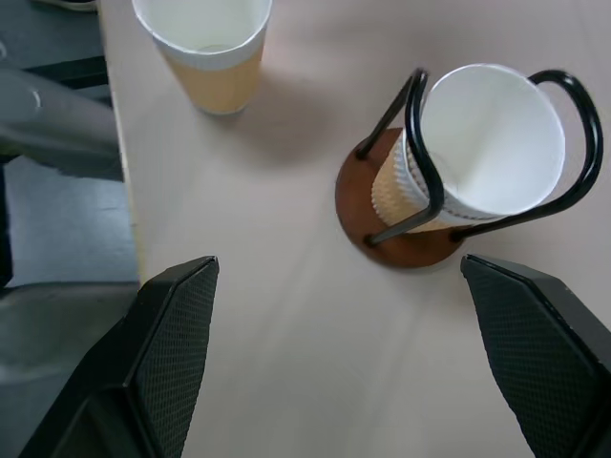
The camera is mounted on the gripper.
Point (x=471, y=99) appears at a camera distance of 19.2 centimeters.
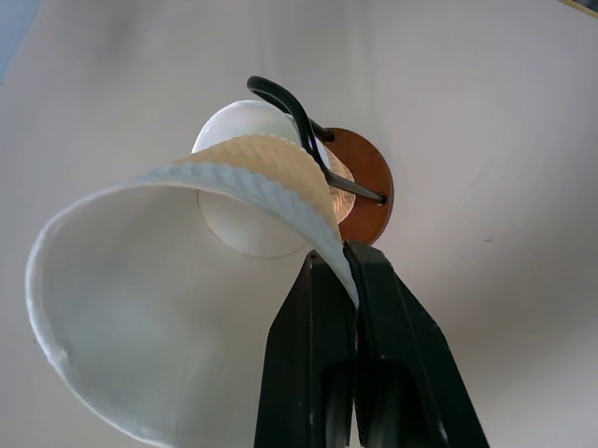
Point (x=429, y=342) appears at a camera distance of 6.1 centimeters.
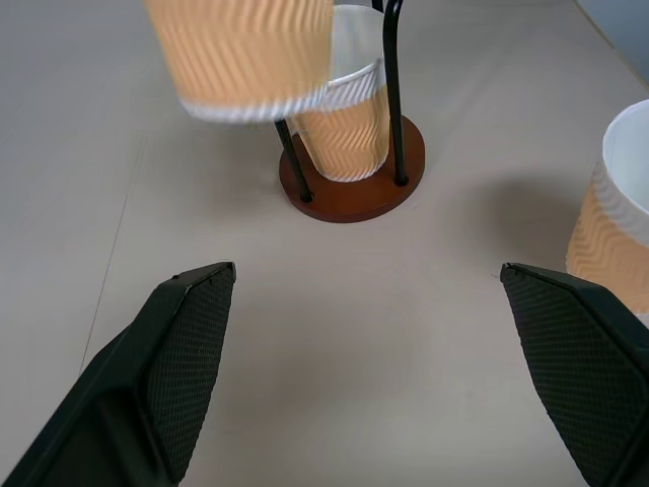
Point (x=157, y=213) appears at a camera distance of 30.8 centimeters.
